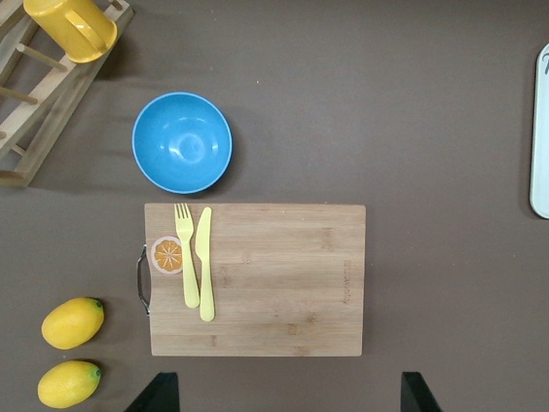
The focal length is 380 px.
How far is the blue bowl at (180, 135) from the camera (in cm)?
51.3
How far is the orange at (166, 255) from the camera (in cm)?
57.0
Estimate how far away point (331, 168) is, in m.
0.572
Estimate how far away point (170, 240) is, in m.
0.559
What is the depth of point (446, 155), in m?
0.576
